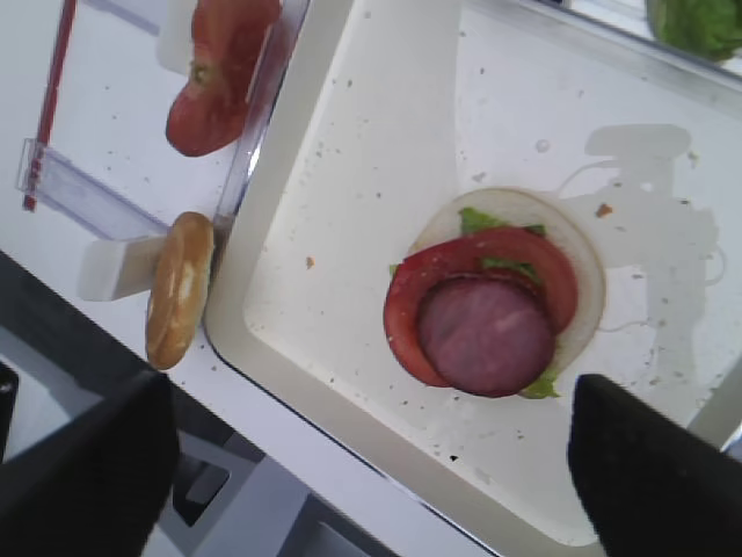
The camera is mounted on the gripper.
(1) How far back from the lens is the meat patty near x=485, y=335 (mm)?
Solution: 248 mm
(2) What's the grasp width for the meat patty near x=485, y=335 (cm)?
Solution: 5.9 cm
